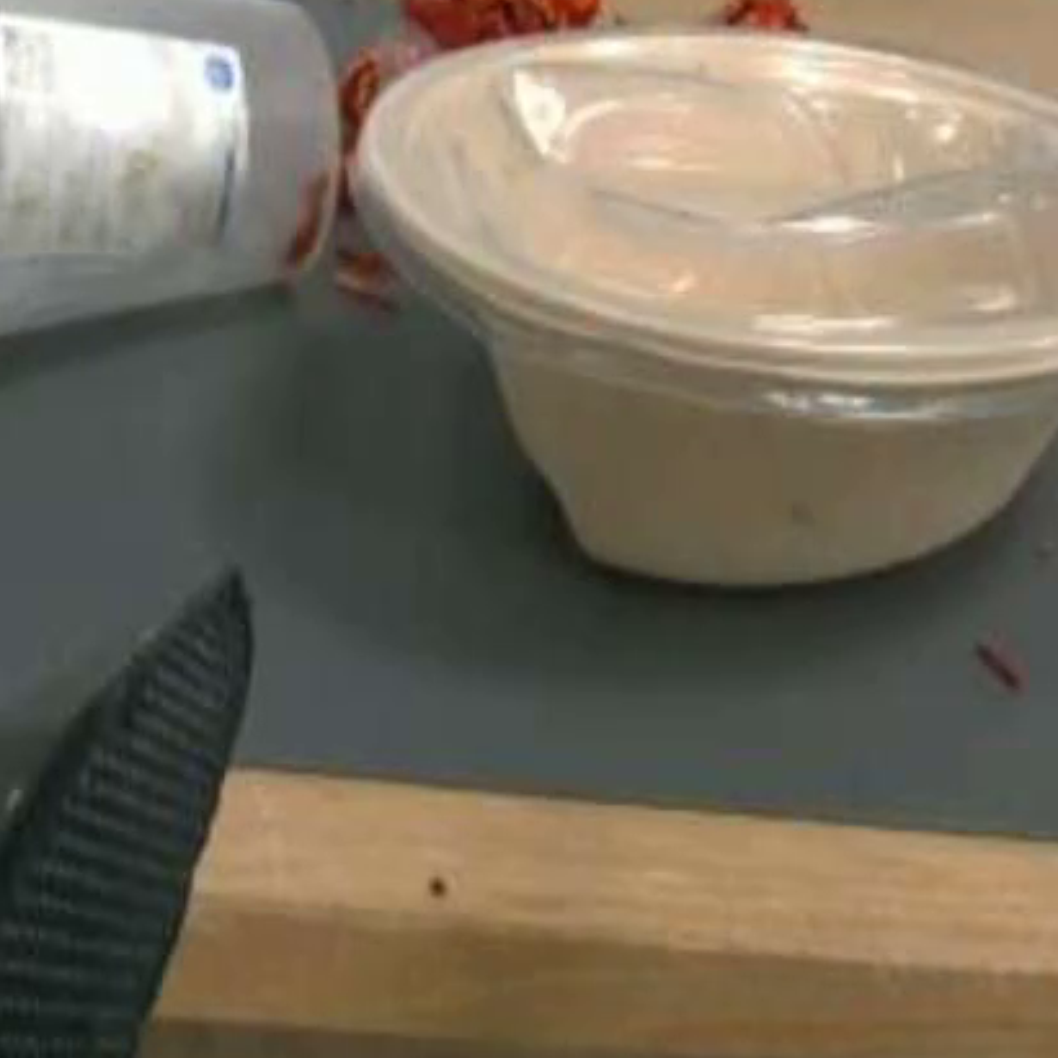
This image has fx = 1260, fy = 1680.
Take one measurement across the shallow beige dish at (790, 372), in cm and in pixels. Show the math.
Real span ~ 13.2 cm
Edges: (790, 39), (790, 581)
Span in the image = 581 - 39 = 542 px
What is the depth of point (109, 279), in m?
0.30
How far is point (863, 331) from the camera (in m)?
0.22
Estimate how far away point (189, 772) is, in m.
0.11
